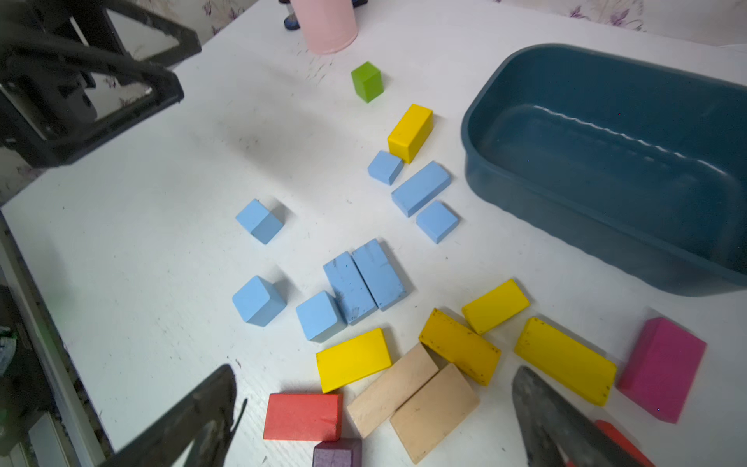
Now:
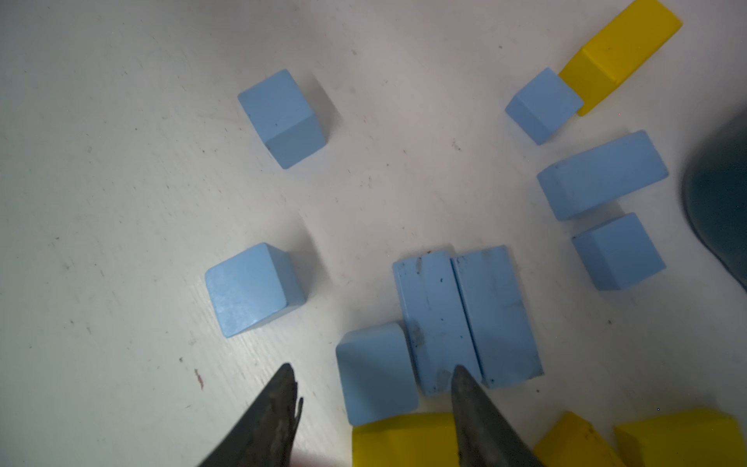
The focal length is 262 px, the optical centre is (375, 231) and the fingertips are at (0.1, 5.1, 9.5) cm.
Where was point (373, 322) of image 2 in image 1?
[313, 295]
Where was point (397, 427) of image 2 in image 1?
[336, 346]
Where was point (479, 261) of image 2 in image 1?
[363, 249]
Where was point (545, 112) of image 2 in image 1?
[382, 169]
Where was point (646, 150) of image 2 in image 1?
[436, 168]
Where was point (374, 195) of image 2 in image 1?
[312, 240]
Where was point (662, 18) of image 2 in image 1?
[421, 111]
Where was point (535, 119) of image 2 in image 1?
[380, 174]
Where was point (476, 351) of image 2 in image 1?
[370, 292]
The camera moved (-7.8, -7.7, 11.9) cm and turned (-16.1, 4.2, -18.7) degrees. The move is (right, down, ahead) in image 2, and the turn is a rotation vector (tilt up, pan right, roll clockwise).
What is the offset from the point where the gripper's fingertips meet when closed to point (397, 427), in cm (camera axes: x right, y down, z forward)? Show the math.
In image 1: (336, 346)
Lens distortion: small
Corrected for the turn = (336, 346) rotated by (16.1, -4.2, 18.7) degrees = (298, 248)
Disparity in y = 248 − 427 = -179 px
Pixels from centre = 248 − 231 = 17 px
Depth = (focal length × move down − pixels from centre × move ahead) ÷ disparity = (262 × (-7.7) − 17 × 11.9) ÷ (-179) = (-2017.4 − 202.3) ÷ (-179) = -2219.7 ÷ (-179) = 12.4 cm
Right of the camera ≈ 1.0 cm
Down from the camera ≈ 8.6 cm
Offset = (right, down, depth) − fingertips = (1.0, 8.6, 12.4) − (0.1, 5.1, 9.5) = (0.9, 3.5, 2.9) cm
Would closing now pinch that exact spot? no
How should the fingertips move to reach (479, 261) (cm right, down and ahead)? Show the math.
In image 1: (363, 249)
Lens distortion: small
Corrected for the turn = (363, 249) rotated by (16.1, -4.2, 18.7) degrees = (350, 167)
Disparity in x = 350 − 479 = -129 px
Pixels from centre = 350 − 375 = -25 px
Depth = (focal length × move right − pixels from centre × move ahead) ÷ disparity = (262 × (-7.8) − (-25) × 11.9) ÷ (-129) = (-2043.6 − (-297.5)) ÷ (-129) = -1746.1 ÷ (-129) = 13.5 cm
Right of the camera ≈ 5.3 cm
Down from the camera ≈ 1.4 cm
Offset = (right, down, depth) − fingertips = (5.3, 1.4, 13.5) − (0.1, 5.1, 9.5) = (5.2, -3.7, 4.0) cm
Would closing now pinch that exact spot? no
